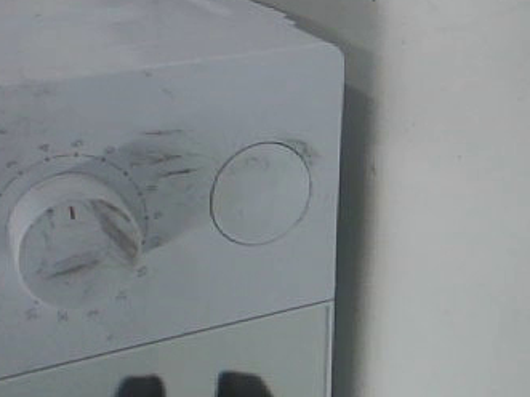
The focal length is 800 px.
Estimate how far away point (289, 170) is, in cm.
25.7
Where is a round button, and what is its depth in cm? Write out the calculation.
Pixel: (265, 184)
Edges: (260, 143), (260, 244)
Size in the image = 244 − 143 = 101 px
Actual size ≈ 3.4 cm
Distance from the camera = focal length × actual size ÷ size in the image = 800 × 3.4 ÷ 101 = 26.9 cm
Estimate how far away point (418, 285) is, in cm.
26.4
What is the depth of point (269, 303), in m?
0.276
